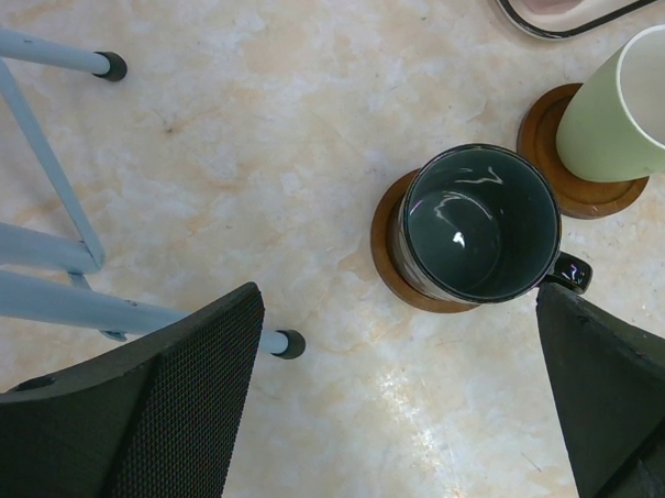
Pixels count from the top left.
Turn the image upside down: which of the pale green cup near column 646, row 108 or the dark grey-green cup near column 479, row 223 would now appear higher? the dark grey-green cup
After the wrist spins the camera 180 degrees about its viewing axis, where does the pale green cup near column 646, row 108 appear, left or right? left
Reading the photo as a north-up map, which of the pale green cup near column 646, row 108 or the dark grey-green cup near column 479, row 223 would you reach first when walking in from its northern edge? the pale green cup
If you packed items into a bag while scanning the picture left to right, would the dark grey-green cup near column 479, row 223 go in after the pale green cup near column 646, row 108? no
